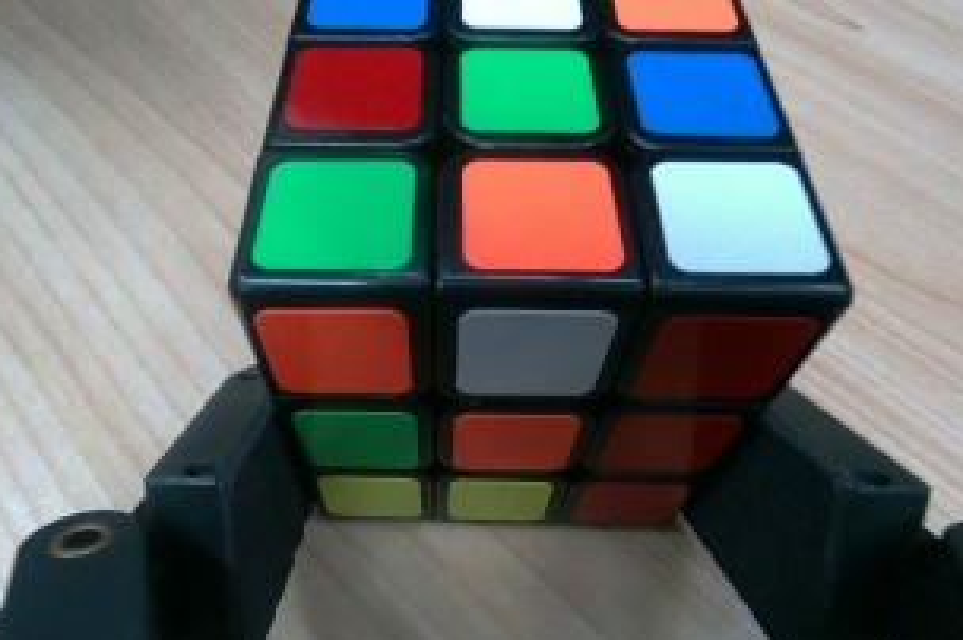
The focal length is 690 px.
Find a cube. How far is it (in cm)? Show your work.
Location: (536, 223)
Opposite edges: (235, 264), (841, 264)
Apparent size = 841 - 235 = 606 px
True size ≈ 4.9 cm
Distance = focal length × true size / apparent size = 690 × 4.9 / 606 = 5.6 cm
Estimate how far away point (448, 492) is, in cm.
8.8
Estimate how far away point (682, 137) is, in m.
0.062
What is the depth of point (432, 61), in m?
0.067
